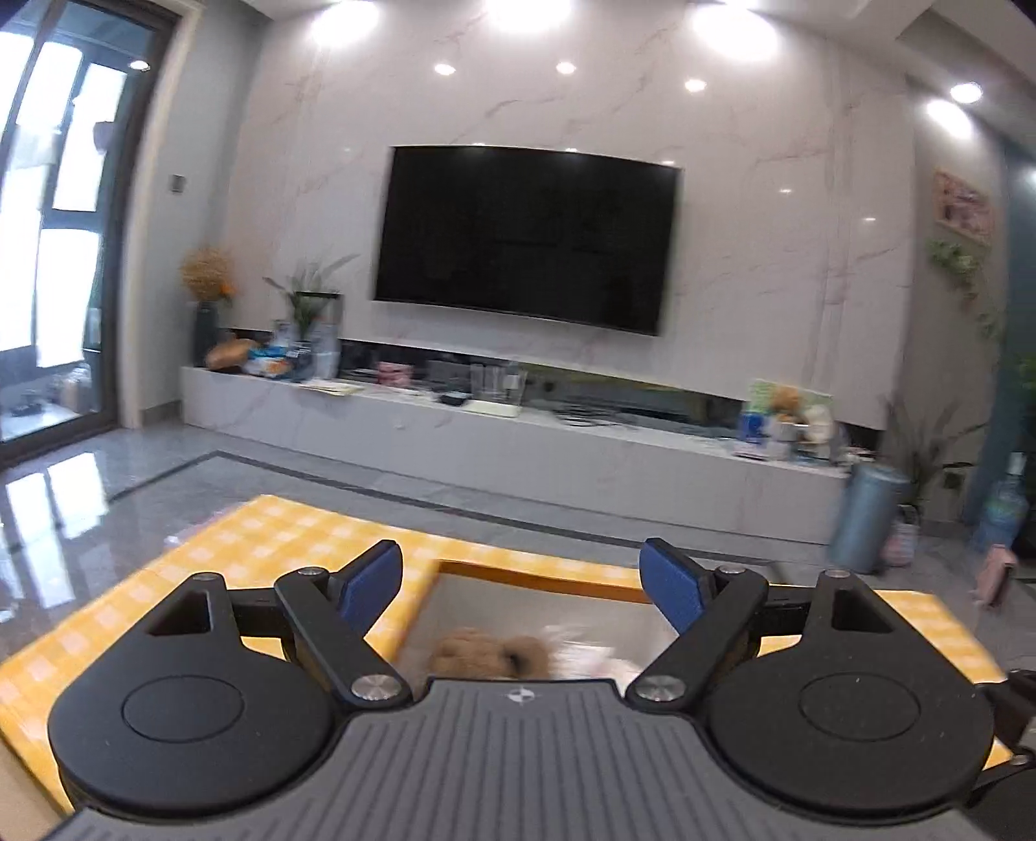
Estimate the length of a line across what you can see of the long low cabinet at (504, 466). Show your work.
Actual size ≈ 29.1 cm
Edges: (500, 494), (513, 419)
Size in the image = √((513 - 500)² + (494 - 419)²) = 76 px
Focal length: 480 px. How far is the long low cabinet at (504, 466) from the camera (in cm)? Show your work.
Distance from the camera = focal length · actual size / size in the image = 480 · 29.1 / 76 = 183.8 cm
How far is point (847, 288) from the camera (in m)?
1.618
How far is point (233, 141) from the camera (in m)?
1.830
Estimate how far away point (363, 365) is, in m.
2.022
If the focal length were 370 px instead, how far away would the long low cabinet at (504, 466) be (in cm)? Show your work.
Distance from the camera = focal length · actual size / size in the image = 370 · 29.1 / 76 = 141.7 cm
